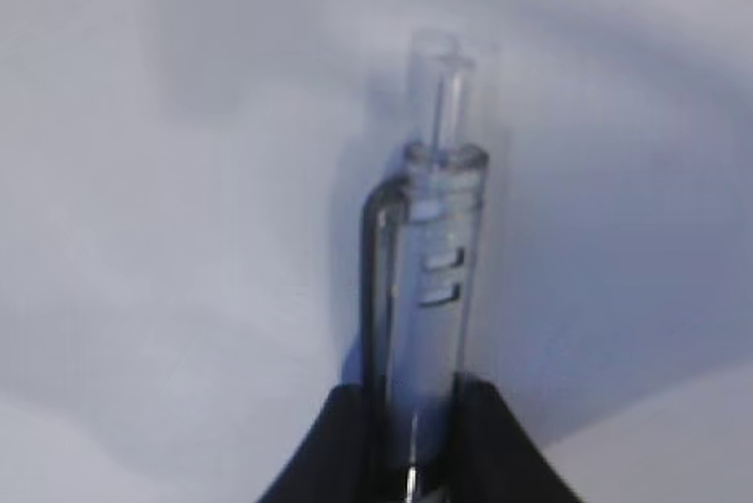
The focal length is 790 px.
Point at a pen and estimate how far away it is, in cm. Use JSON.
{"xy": [420, 215], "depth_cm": 9.8}
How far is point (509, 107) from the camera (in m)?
0.103
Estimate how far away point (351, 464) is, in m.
0.092
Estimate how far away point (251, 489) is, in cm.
13.1
